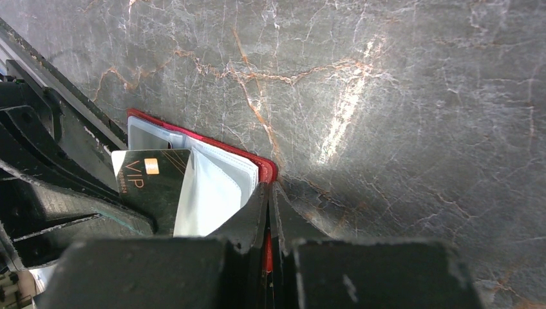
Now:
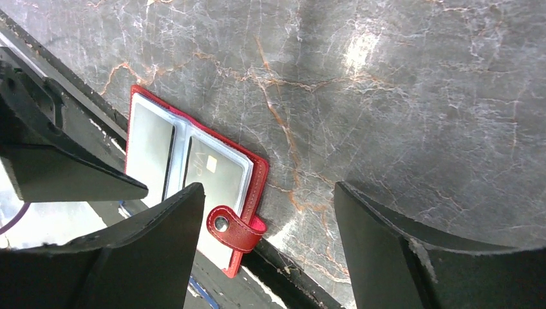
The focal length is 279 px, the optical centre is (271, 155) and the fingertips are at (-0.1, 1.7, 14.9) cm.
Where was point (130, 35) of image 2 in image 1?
[115, 38]
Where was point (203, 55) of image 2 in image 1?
[183, 53]
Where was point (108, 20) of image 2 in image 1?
[96, 25]
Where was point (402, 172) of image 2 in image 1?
[395, 172]
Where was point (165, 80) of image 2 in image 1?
[149, 82]
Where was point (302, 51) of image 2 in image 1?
[280, 39]
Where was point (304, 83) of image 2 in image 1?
[284, 75]
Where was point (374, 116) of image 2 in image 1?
[361, 108]
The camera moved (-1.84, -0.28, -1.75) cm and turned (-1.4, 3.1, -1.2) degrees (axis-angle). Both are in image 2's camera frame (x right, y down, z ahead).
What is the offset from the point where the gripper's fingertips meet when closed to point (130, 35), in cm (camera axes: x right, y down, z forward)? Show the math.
Match in image 1: (115, 38)
Lens distortion: small
With the camera's turn undone = (115, 38) rotated by (1.4, -3.1, 1.2) degrees = (95, 22)
Shift in x = 95 - 130 = -35 px
Pixels from centre = 95 - 271 = -176 px
Depth = (focal length * move right - pixels from centre * move ahead) / shift = (279 * (-1.84) - (-176) * (-1.75)) / (-35) = (-513.36 - 308) / (-35) = -821.36 / (-35) = 23.5 cm
Right of the camera ~ -12.0 cm
Down from the camera ~ -10.2 cm
Offset = (right, down, depth) - fingertips = (-12.0, -10.2, 23.5) - (-0.1, 1.7, 14.9) = (-11.9, -11.9, 8.6) cm
Is that point where the fingertips would close? no
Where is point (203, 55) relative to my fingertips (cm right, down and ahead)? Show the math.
Match in image 1: (183, 53)
Lens distortion: small
With the camera's turn undone = (183, 53) rotated by (1.4, -3.1, 1.2) degrees = (167, 41)
Shift in x = 167 - 203 = -36 px
Pixels from centre = 167 - 271 = -104 px
Depth = (focal length * move right - pixels from centre * move ahead) / shift = (279 * (-1.84) - (-104) * (-1.75)) / (-36) = (-513.36 - 182) / (-36) = -695.36 / (-36) = 19.3 cm
Right of the camera = (x - centre x) * depth / focal length = (203 - 271) * 19.3 / 279 = -4.7 cm
Down from the camera = (y - centre y) * depth / focal length = (55 - 155) * 19.3 / 279 = -6.9 cm
Offset = (right, down, depth) - fingertips = (-4.7, -6.9, 19.3) - (-0.1, 1.7, 14.9) = (-4.6, -8.6, 4.4) cm
Is that point where the fingertips would close? no
